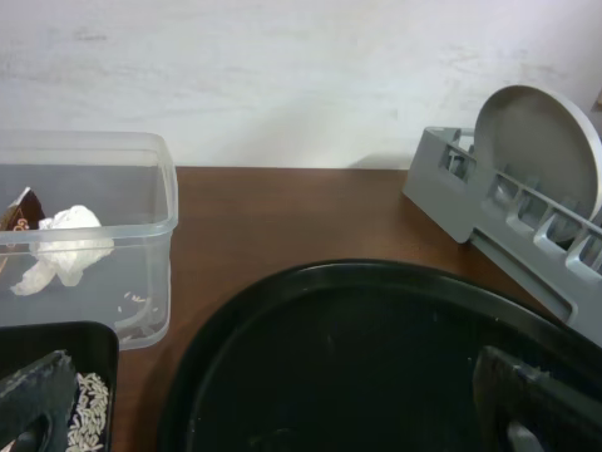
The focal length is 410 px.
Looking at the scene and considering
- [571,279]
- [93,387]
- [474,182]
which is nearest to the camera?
[93,387]

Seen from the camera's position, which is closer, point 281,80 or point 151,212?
point 151,212

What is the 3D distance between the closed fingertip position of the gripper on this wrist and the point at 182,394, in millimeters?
200

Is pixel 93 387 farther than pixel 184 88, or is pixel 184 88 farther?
pixel 184 88

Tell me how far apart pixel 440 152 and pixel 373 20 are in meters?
0.22

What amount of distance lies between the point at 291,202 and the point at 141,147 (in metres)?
0.23

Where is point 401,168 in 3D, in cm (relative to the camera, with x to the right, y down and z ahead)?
(18.2, -10.4, 75.2)

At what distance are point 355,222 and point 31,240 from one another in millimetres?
393

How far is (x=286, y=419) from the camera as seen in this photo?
0.900 ft

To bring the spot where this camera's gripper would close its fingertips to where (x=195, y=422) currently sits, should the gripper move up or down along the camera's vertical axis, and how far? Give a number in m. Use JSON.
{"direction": "down", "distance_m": 0.093}

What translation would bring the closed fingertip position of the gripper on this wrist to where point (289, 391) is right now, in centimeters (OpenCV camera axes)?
(-0.3, 8.6, 20.0)

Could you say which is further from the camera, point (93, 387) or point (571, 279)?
point (571, 279)

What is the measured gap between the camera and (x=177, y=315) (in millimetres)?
347

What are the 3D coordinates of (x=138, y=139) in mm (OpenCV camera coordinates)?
(-159, -84, 390)

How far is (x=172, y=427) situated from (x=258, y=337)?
0.351 ft

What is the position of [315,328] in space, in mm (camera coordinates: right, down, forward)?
(12, 89, 355)

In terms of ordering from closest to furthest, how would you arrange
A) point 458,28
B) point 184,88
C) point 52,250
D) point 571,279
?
point 52,250 < point 571,279 < point 184,88 < point 458,28

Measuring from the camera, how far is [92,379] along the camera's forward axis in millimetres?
266

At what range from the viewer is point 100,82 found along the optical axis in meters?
0.53

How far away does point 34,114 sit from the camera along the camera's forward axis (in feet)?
1.72

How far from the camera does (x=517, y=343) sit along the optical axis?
1.248ft

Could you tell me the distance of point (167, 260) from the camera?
0.27m

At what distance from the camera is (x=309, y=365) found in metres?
0.32

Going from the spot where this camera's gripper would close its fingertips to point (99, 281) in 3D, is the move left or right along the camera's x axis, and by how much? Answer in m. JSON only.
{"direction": "left", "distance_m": 0.123}

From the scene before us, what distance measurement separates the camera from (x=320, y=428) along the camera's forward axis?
0.27 m

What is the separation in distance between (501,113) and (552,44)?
1.137 feet

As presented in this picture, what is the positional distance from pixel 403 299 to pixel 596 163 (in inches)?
8.64
